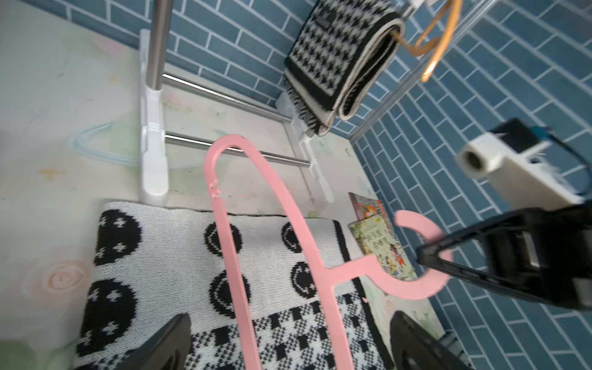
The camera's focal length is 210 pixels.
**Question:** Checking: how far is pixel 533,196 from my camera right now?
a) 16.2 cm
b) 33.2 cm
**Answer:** a

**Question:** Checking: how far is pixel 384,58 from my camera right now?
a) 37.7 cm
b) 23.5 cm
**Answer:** a

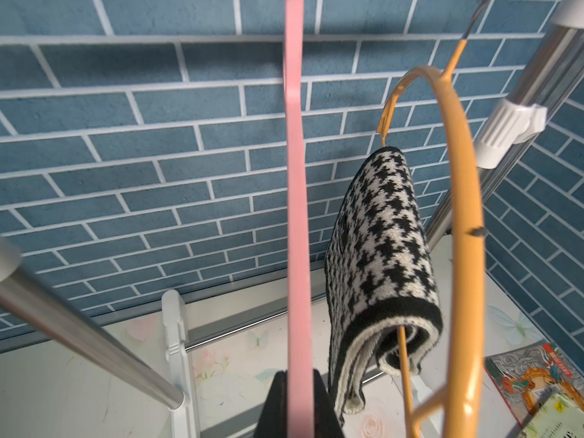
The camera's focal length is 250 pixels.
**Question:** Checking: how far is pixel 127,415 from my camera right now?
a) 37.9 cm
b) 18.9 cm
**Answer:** a

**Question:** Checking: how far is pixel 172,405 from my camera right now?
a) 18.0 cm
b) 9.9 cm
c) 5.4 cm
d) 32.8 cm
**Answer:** d

